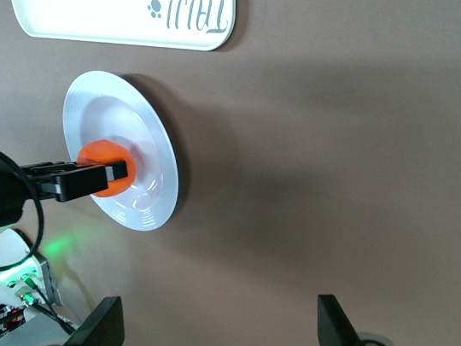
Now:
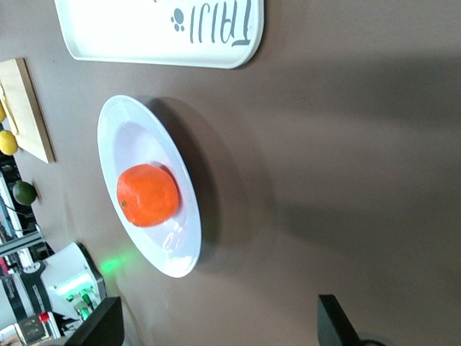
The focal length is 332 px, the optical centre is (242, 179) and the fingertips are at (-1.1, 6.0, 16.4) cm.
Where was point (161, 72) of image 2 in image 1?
[134, 51]
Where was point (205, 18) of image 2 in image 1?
[182, 9]
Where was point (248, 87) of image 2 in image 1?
[219, 66]
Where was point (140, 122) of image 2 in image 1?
[117, 95]
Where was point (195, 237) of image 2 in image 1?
[170, 193]
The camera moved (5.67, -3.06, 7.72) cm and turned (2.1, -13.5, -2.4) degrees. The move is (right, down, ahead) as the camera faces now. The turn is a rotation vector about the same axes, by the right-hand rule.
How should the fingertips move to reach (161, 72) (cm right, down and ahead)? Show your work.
Match in image 1: (134, 51)
Lens distortion: small
Without the rotation = (134, 51) rotated by (-2.1, 13.5, 2.4) degrees = (221, 68)
Disparity in x = 221 - 161 = 60 px
Pixels from centre = 221 - 242 = -21 px
Depth = (focal length * move right - pixels from centre * move ahead) / disparity = (332 * 5.67 - (-21) * 7.72) / 60 = (1882.44 - (-162.12)) / 60 = 2044.56 / 60 = 34.1 cm
Right of the camera ≈ -8.4 cm
Down from the camera ≈ -11.1 cm
From the fingertips = (right, down, depth) - fingertips = (-8.4, -11.1, 34.1) - (-1.1, 6.0, 16.4) = (-7.3, -17.1, 17.7) cm
Between the fingers? no
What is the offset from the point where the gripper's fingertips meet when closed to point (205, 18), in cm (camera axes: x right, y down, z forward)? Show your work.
Match in image 1: (182, 9)
Lens distortion: small
Without the rotation = (182, 9) rotated by (-2.1, 13.5, 2.4) degrees = (268, 25)
Disparity in x = 268 - 205 = 63 px
Pixels from centre = 268 - 242 = 26 px
Depth = (focal length * move right - pixels from centre * move ahead) / disparity = (332 * 5.67 - 26 * 7.72) / 63 = (1882.44 - 200.72) / 63 = 1681.72 / 63 = 26.7 cm
Right of the camera ≈ -3.0 cm
Down from the camera ≈ -13.1 cm
From the fingertips = (right, down, depth) - fingertips = (-3.0, -13.1, 26.7) - (-1.1, 6.0, 16.4) = (-1.9, -19.1, 10.3) cm
Between the fingers? no
